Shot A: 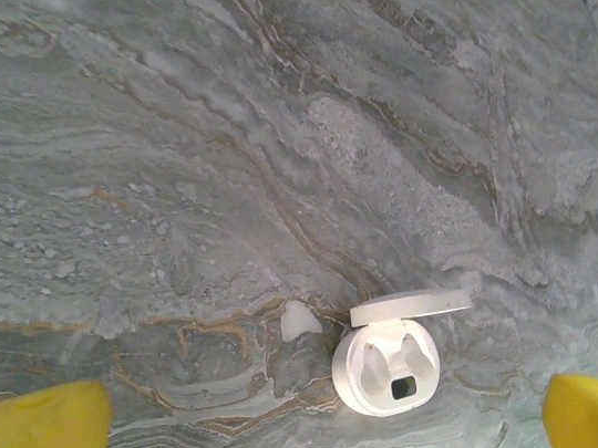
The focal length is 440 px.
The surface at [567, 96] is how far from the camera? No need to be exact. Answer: 0.46 m
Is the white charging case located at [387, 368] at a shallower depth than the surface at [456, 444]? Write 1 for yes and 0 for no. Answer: 1
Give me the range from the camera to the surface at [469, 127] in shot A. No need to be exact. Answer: 0.33 m
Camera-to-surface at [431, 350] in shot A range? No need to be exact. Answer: 0.21 m
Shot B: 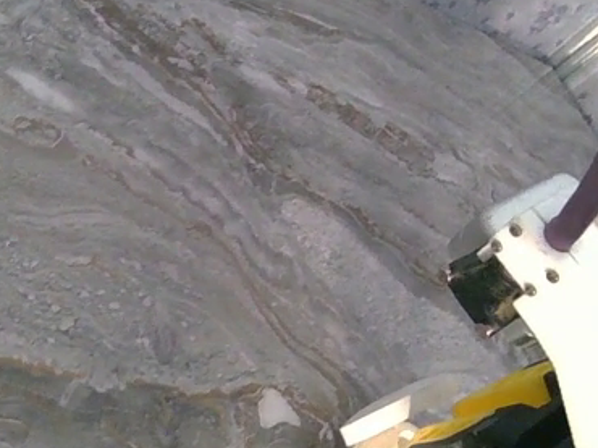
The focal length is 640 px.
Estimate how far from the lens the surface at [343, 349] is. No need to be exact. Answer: 0.32 m
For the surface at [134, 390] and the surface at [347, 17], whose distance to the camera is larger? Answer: the surface at [347, 17]
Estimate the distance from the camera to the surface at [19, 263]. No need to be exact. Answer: 0.23 m
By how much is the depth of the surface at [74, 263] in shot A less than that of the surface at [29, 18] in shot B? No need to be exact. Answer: 0.15 m
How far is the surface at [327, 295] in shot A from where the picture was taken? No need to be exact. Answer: 0.21 m
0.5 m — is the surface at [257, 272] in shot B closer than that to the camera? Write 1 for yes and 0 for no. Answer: 1
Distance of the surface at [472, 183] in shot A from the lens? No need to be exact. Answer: 0.31 m
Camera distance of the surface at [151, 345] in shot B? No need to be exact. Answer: 0.25 m
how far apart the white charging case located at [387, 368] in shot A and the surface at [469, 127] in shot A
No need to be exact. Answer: 0.21 m
